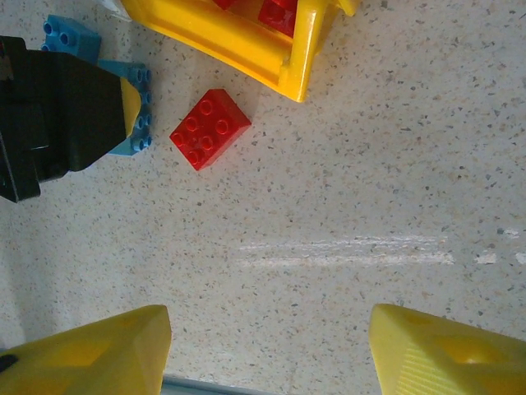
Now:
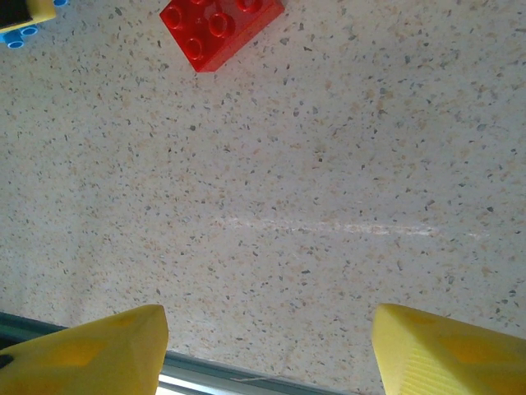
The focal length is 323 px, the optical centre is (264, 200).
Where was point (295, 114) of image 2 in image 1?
[269, 190]
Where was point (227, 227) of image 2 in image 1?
[231, 274]
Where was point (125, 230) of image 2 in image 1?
[156, 282]
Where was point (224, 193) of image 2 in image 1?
[227, 249]
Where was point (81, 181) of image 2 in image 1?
[121, 247]
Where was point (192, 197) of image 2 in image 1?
[204, 253]
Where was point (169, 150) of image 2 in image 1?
[184, 220]
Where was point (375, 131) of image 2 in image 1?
[325, 198]
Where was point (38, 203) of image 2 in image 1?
[89, 265]
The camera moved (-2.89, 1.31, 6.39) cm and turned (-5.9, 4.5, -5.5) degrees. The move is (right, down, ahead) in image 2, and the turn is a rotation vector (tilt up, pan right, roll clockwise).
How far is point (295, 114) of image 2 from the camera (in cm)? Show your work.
Same point in image 1: (269, 190)
Lens distortion: small
Without the rotation = (269, 190) rotated by (5.9, -4.5, 5.5) degrees = (246, 156)
Shift in x = 246 - 295 = -49 px
Pixels from centre = 246 - 264 = -18 px
Depth = (focal length * move right - pixels from centre * move ahead) / shift = (323 * (-2.89) - (-18) * 6.39) / (-49) = (-933.47 - (-115.02)) / (-49) = -818.45 / (-49) = 16.7 cm
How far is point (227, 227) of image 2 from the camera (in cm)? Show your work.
Same point in image 1: (231, 274)
Lens distortion: small
Without the rotation = (231, 274) rotated by (5.9, -4.5, 5.5) degrees = (201, 236)
Shift in x = 201 - 227 = -26 px
Pixels from centre = 201 - 264 = -63 px
Depth = (focal length * move right - pixels from centre * move ahead) / shift = (323 * (-2.89) - (-63) * 6.39) / (-26) = (-933.47 - (-402.57)) / (-26) = -530.9 / (-26) = 20.4 cm
